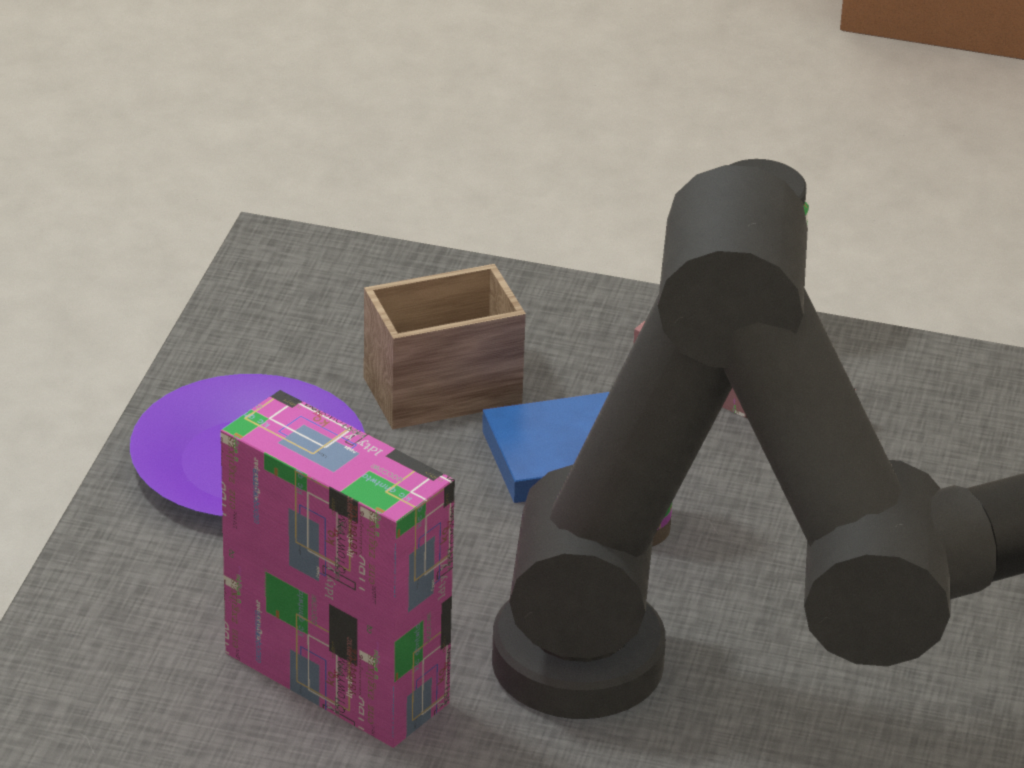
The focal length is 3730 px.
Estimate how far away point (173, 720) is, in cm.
267.4
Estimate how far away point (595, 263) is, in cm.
454.6
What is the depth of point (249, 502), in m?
2.63
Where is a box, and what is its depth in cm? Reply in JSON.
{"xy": [337, 566], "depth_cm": 259.9}
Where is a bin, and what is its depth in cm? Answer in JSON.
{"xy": [443, 345], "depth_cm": 292.7}
